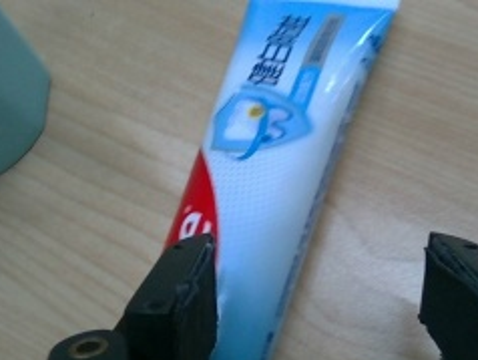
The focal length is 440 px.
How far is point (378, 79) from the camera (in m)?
0.161
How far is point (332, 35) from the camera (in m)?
0.147
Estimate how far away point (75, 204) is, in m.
0.168
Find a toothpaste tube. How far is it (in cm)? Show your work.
Position in the image: (310, 41)
Endpoints: (178, 207), (303, 251)
Size in pixels = √((303 − 178)² + (251 − 207)²) = 133 px
Physical size ≈ 4.0 cm
Distance = focal length × physical size ÷ size in pixels = 440 × 4.0 ÷ 133 = 13.2 cm
